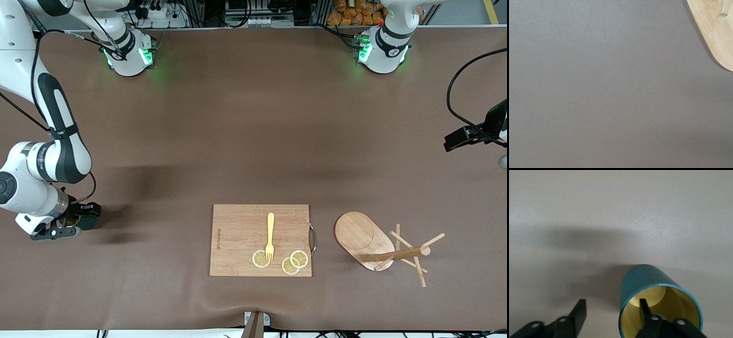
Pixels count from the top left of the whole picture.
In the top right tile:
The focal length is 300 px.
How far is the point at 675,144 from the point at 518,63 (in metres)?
0.325

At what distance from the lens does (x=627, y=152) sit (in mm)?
566

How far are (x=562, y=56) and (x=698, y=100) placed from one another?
0.259m

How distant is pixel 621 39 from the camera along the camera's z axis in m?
0.540

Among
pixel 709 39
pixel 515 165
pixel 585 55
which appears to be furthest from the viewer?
pixel 515 165

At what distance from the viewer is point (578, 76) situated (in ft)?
1.827

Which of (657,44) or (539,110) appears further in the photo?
(539,110)

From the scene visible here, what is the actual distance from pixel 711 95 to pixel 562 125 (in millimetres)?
282

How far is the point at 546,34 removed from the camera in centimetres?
55.4

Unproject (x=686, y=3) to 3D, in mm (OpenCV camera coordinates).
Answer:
(113, -137, 520)

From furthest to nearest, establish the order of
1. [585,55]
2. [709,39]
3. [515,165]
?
1. [515,165]
2. [585,55]
3. [709,39]

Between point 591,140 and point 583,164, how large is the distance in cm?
5.3

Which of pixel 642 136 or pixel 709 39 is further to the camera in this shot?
pixel 642 136

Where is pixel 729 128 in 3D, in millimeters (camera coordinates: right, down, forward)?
(202, 83, 539)

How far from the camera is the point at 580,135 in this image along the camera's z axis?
22.51 inches

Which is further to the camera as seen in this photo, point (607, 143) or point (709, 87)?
point (607, 143)

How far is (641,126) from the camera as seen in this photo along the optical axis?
1.826 feet

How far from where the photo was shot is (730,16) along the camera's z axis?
0.507 m

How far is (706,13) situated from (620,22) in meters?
0.149

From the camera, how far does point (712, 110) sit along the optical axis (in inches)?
21.20

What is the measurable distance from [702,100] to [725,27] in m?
0.132

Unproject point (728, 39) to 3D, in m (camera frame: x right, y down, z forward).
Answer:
(0.185, -0.077, 0.512)

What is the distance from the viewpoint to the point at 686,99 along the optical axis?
54.1cm
